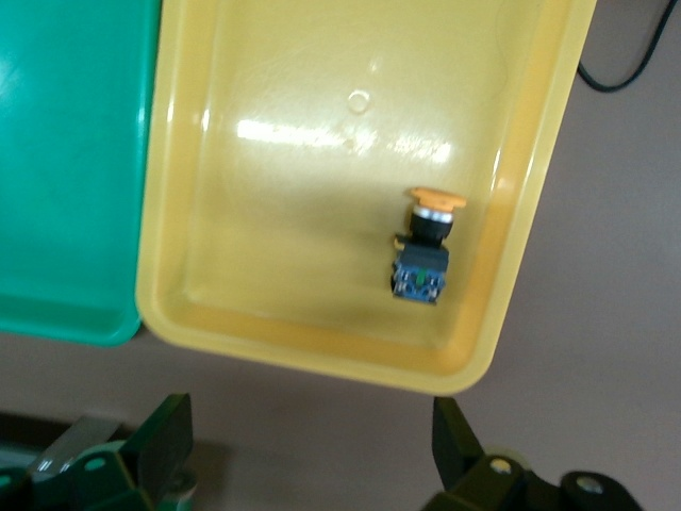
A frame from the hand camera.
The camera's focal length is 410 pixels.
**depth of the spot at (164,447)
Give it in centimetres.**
13 cm

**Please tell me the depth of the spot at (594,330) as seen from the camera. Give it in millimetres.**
325 mm

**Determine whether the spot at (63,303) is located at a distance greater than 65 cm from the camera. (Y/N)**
N

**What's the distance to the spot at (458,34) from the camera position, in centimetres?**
28 cm

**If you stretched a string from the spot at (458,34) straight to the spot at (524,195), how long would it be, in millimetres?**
120 mm

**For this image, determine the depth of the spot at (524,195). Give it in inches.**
11 in

